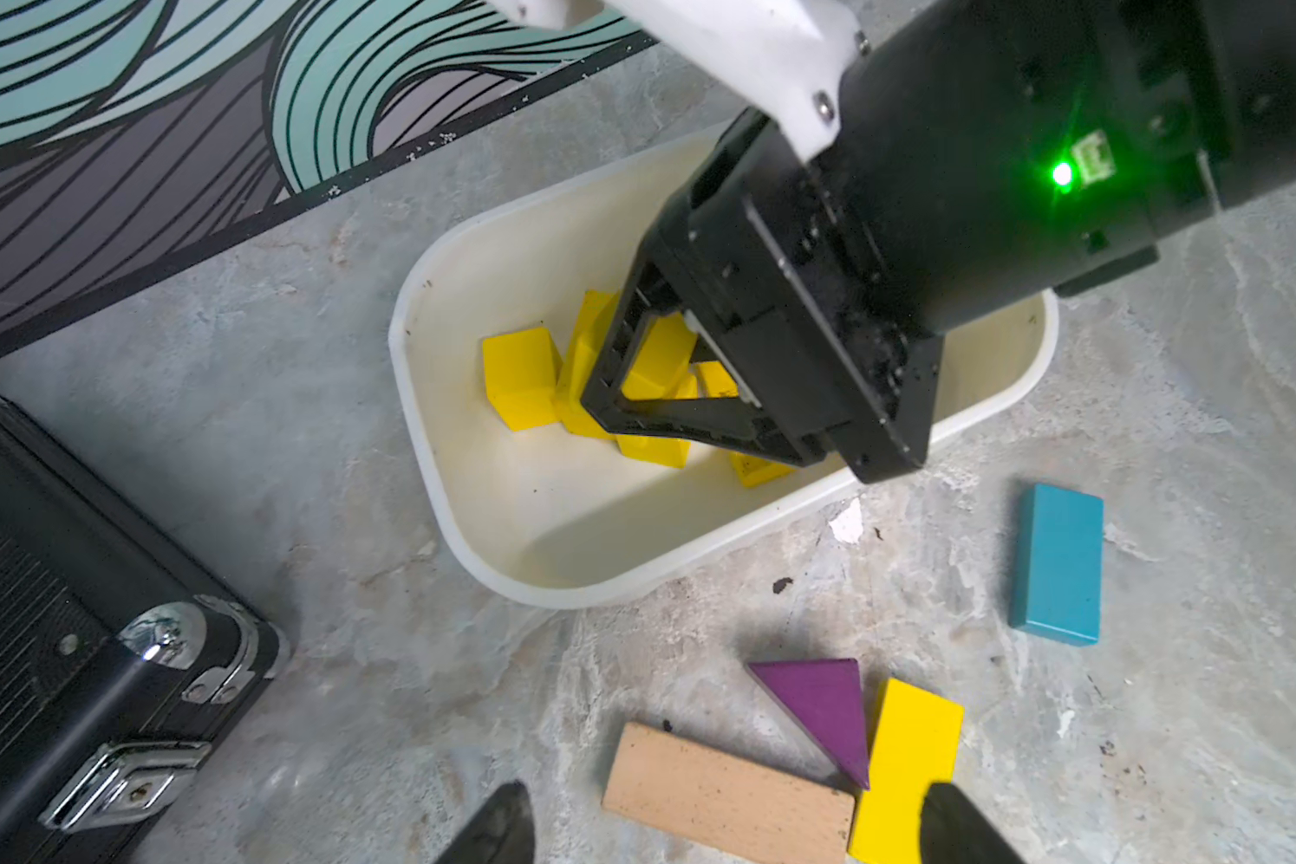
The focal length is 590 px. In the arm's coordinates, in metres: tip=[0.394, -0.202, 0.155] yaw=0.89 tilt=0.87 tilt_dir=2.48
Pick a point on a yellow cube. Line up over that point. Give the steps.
Yellow cube: at (519, 356)
Where the gripper would land: (736, 765)
Offset right in the image: about -0.093 m
Offset up in the image: about 0.155 m
Image right, in the arm's axes = (cos(yaw), sin(yaw)) = (cos(0.89), sin(0.89)) = (0.629, 0.777)
Image up, in the arm's axes = (-sin(yaw), cos(yaw)) = (-0.777, 0.629)
Move = offset right * image right + offset up * image up = -0.093 * (0.629, 0.777) + 0.155 * (-0.777, 0.629) = (-0.179, 0.025) m
Goal = tip + move = (0.394, -0.202) + (-0.179, 0.025) = (0.215, -0.177) m
Distance to move = sqrt((-0.179)^2 + 0.025^2) = 0.181 m
Already lined up (within 0.02 m)? 0.181 >= 0.02, so no
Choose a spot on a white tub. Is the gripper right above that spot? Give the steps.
White tub: at (571, 525)
Where the gripper would land: (736, 765)
Offset right in the image: about -0.073 m
Offset up in the image: about 0.092 m
Image right, in the arm's axes = (cos(yaw), sin(yaw)) = (cos(0.89), sin(0.89)) = (0.629, 0.777)
Image up, in the arm's axes = (-sin(yaw), cos(yaw)) = (-0.777, 0.629)
Move = offset right * image right + offset up * image up = -0.073 * (0.629, 0.777) + 0.092 * (-0.777, 0.629) = (-0.117, 0.001) m
Goal = tip + move = (0.394, -0.202) + (-0.117, 0.001) = (0.277, -0.201) m
Distance to move = sqrt((-0.117)^2 + 0.001^2) = 0.117 m
Lined up (within 0.02 m)? 0.117 >= 0.02, so no
